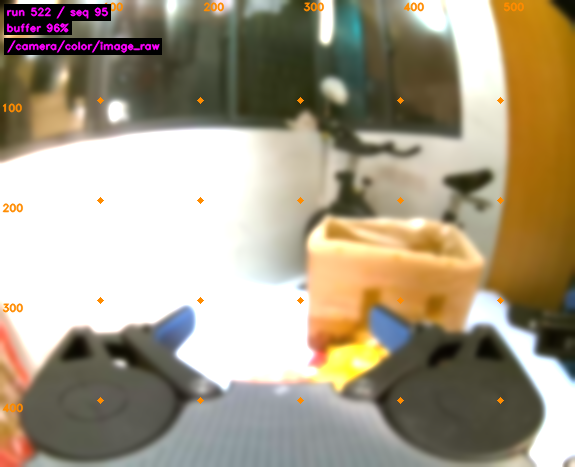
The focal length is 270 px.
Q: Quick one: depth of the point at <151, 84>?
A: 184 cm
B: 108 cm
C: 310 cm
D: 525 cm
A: B: 108 cm
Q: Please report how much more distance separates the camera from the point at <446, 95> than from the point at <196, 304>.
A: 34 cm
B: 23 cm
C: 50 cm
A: C: 50 cm
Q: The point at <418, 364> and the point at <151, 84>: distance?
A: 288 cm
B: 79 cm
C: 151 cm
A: C: 151 cm
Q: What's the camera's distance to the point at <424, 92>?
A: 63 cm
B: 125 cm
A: B: 125 cm
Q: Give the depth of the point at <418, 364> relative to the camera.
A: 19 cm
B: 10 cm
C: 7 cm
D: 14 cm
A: C: 7 cm
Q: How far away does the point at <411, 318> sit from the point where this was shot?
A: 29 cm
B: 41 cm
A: B: 41 cm
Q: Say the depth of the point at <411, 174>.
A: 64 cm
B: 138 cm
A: B: 138 cm
